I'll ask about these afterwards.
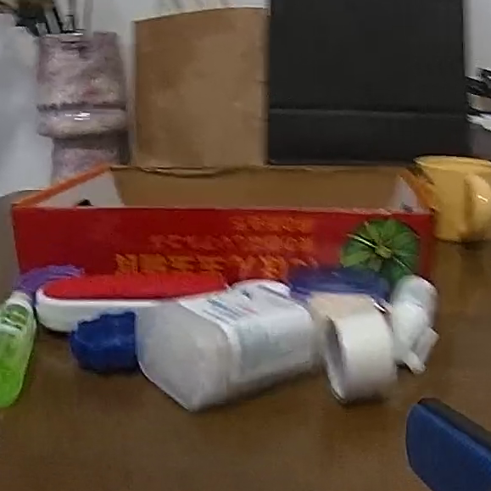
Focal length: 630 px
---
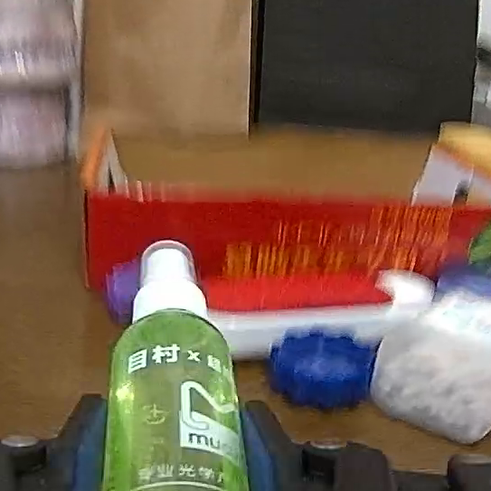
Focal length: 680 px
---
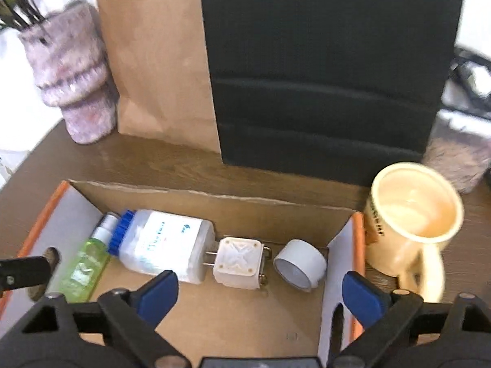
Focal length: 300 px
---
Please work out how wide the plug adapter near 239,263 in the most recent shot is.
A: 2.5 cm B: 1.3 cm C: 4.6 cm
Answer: C
